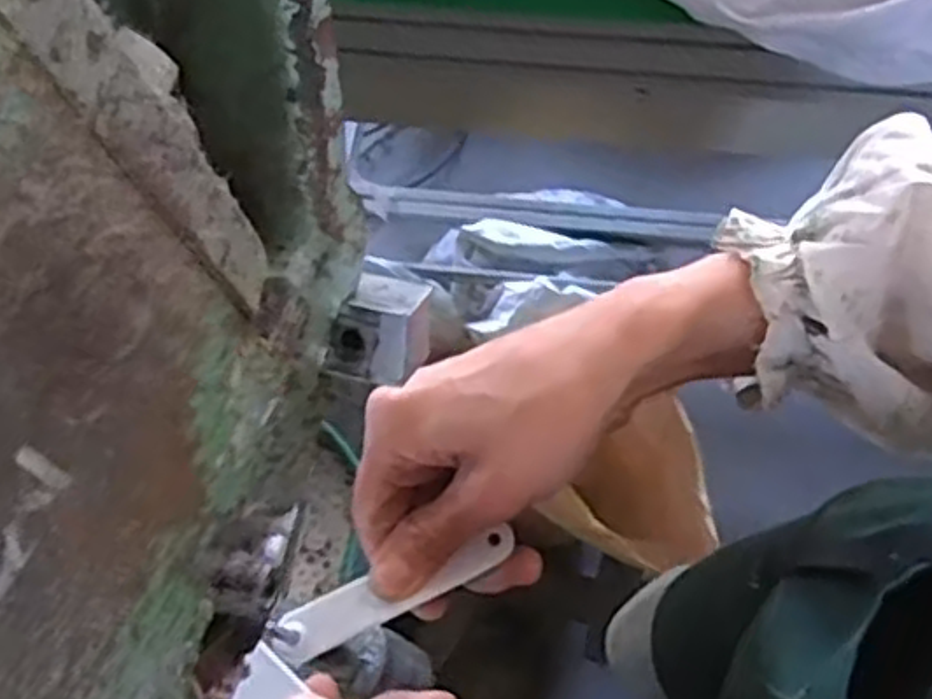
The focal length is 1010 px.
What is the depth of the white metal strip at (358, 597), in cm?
35.4
